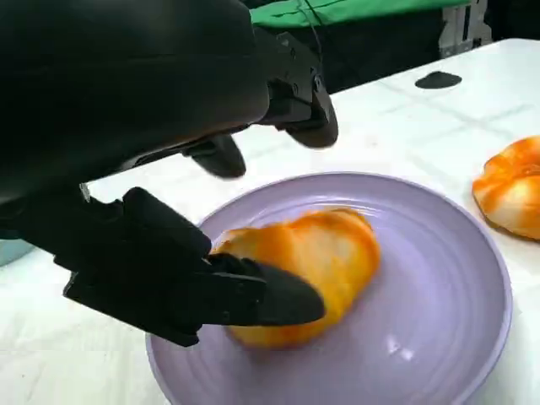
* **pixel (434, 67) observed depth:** 54 cm
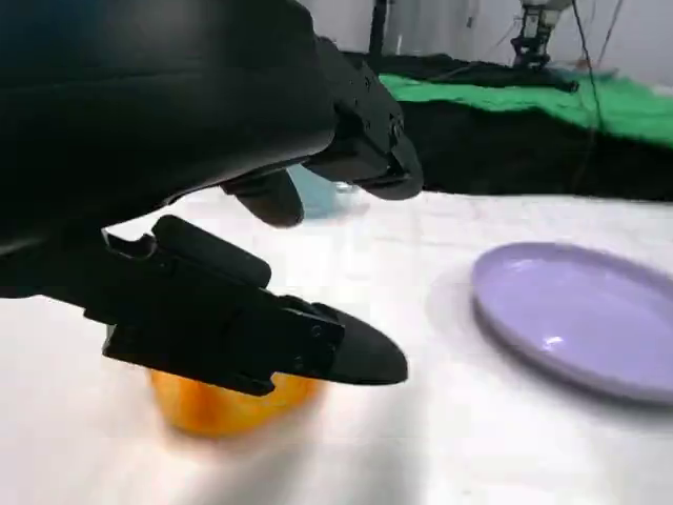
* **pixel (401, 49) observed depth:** 186 cm
